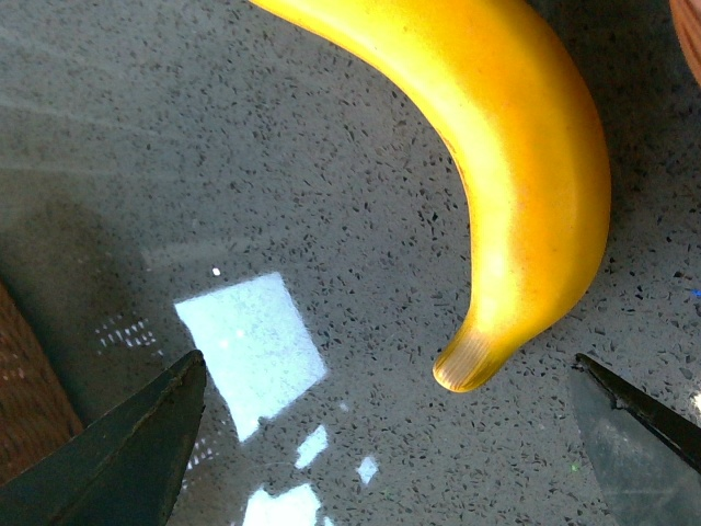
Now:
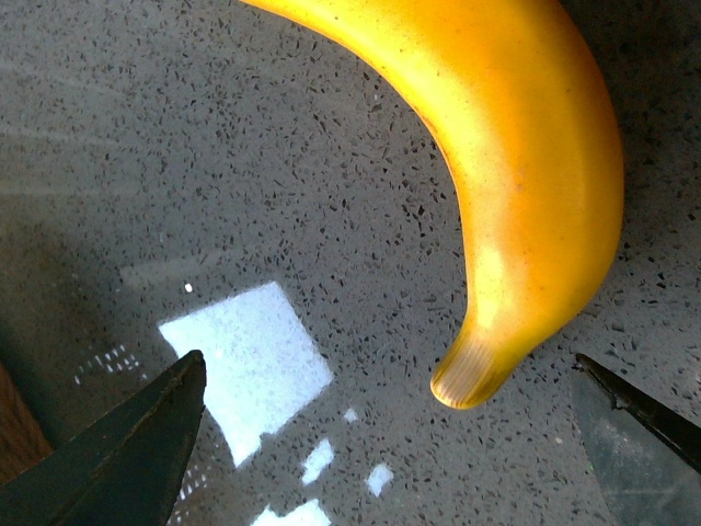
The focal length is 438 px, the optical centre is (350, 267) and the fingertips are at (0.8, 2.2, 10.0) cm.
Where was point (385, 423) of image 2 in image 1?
[388, 404]
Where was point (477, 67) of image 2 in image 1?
[493, 102]
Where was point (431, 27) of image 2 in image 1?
[457, 65]
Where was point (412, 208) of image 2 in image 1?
[427, 214]
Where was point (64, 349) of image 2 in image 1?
[92, 321]
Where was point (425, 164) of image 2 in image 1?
[441, 177]
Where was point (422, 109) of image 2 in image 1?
[445, 132]
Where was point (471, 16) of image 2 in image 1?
[491, 60]
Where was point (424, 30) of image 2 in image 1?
[451, 67]
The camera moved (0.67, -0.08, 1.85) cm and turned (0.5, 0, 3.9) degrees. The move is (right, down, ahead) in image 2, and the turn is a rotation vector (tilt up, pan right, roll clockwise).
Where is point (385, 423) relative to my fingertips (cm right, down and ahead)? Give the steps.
Match in image 1: (388, 404)
Lens distortion: small
Without the rotation = (388, 404) rotated by (-0.5, 0, -3.9) degrees = (397, 405)
Disparity in y = 405 - 423 = -18 px
Pixels from centre = 405 - 267 = 138 px
Depth = (focal length × move down - pixels from centre × move ahead) / disparity = (438 × (-0.08) - 138 × 1.85) / (-18) = (-35.04 - 255.3) / (-18) = -290.34 / (-18) = 16.1 cm
Right of the camera = (x - centre x) × depth / focal length = (385 - 350) × 16.1 / 438 = 1.3 cm
Down from the camera = (y - centre y) × depth / focal length = (423 - 267) × 16.1 / 438 = 5.7 cm
From the fingertips = (right, down, depth) - fingertips = (1.3, 5.7, 16.1) - (0.8, 2.2, 10.0) = (0.5, 3.5, 6.1) cm
Between the fingers? no
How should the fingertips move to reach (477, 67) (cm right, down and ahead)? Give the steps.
Match in image 1: (493, 102)
Lens distortion: small
Without the rotation = (493, 102) rotated by (-0.5, 0, -3.9) degrees = (481, 97)
Disparity in y = 97 - 67 = 30 px
Pixels from centre = 97 - 267 = -170 px
Depth = (focal length × move down - pixels from centre × move ahead) / disparity = (438 × (-0.08) - (-170) × 1.85) / 30 = (-35.04 - (-314.5)) / 30 = 279.46 / 30 = 9.3 cm
Right of the camera = (x - centre x) × depth / focal length = (477 - 350) × 9.3 / 438 = 2.7 cm
Down from the camera = (y - centre y) × depth / focal length = (67 - 267) × 9.3 / 438 = -4.2 cm
From the fingertips = (right, down, depth) - fingertips = (2.7, -4.2, 9.3) - (0.8, 2.2, 10.0) = (1.9, -6.4, -0.7) cm
Between the fingers? no
